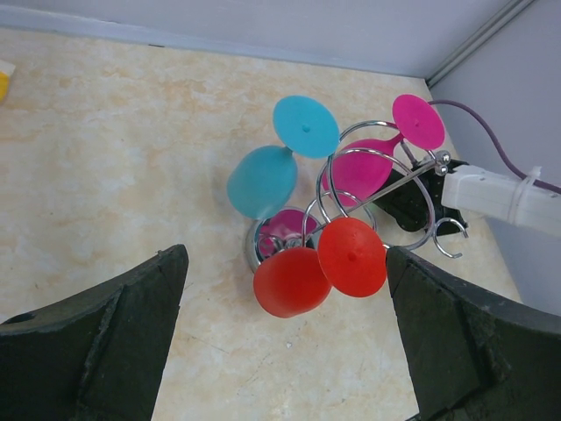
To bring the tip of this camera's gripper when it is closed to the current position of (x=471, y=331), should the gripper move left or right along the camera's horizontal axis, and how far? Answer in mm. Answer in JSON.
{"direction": "right", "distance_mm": 44}

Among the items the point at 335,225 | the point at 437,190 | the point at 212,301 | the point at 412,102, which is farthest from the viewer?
the point at 437,190

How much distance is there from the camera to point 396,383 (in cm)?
55.6

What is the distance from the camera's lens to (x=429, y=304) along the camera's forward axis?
0.104 m

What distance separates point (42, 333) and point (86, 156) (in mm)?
485

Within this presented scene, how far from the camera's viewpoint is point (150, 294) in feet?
0.365

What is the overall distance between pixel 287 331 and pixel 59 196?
36.6cm

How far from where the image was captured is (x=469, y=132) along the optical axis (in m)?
0.899

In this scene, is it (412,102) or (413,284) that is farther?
(412,102)

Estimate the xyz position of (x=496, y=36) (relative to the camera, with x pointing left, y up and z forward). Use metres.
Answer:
(-0.507, 0.418, 0.811)

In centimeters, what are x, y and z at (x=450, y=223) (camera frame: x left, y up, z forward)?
(-30.2, -2.2, 62.4)

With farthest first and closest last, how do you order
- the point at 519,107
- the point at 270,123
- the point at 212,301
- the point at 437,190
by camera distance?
the point at 519,107, the point at 270,123, the point at 437,190, the point at 212,301

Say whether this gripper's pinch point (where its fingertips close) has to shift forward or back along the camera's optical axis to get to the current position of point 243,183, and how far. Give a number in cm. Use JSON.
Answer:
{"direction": "forward", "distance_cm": 27.5}

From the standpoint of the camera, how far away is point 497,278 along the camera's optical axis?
0.760m

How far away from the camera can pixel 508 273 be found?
785mm

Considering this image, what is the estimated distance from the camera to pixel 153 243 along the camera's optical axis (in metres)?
0.474

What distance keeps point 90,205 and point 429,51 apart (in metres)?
0.843

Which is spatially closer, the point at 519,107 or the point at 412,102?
the point at 412,102

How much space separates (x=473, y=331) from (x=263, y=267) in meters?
0.342

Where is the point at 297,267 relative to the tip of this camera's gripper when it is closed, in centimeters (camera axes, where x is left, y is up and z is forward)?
(-1.3, -4.4, 23.0)

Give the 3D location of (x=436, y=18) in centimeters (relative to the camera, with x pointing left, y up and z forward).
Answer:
(-33.6, 42.7, 75.3)

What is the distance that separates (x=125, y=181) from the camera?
488mm

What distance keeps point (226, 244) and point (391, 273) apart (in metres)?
0.399

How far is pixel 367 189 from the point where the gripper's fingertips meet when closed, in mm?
347

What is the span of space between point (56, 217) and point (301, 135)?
33.3 centimetres

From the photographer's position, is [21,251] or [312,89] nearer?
[21,251]

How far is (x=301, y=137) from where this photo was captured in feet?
1.116
